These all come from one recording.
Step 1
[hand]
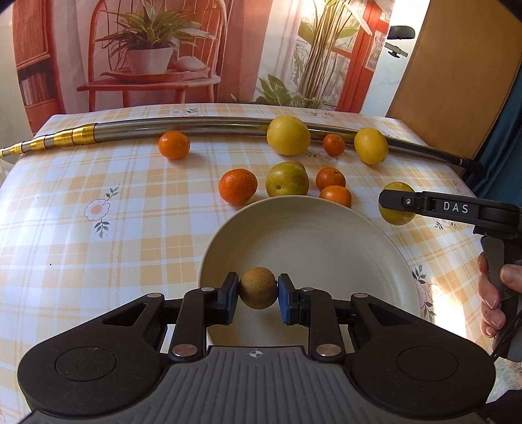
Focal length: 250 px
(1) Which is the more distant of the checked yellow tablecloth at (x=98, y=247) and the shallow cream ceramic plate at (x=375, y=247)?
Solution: shallow cream ceramic plate
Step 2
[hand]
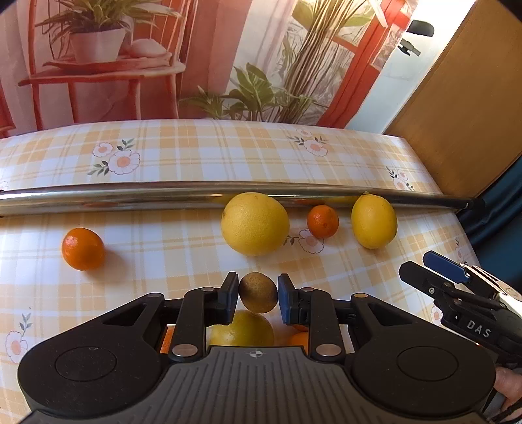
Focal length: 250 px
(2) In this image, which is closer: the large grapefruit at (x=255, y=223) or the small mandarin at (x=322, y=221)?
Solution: large grapefruit
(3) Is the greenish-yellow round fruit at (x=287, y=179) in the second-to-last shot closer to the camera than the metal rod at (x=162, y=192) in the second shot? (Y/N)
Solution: N.
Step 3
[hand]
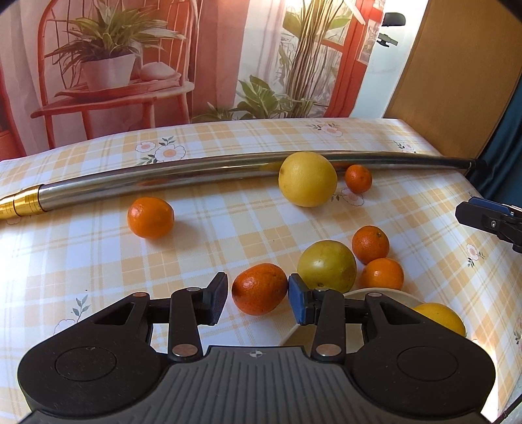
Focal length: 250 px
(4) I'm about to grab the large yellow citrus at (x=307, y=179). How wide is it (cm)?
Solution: 5.8
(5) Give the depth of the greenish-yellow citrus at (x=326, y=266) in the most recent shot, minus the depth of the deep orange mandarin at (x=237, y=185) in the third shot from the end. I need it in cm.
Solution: -7.1
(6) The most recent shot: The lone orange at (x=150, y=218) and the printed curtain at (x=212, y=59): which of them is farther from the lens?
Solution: printed curtain
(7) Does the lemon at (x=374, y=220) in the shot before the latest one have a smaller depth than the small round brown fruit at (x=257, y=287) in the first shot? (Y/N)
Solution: N.
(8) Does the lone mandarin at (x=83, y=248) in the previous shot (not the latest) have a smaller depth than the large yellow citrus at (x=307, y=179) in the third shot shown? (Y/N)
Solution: Y.
